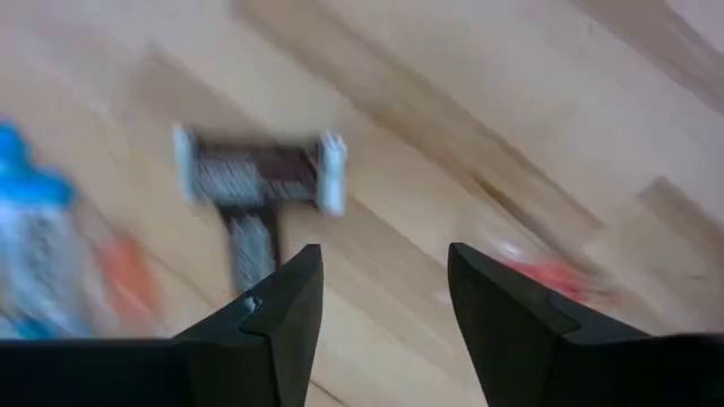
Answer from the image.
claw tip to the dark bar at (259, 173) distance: 3.1 in
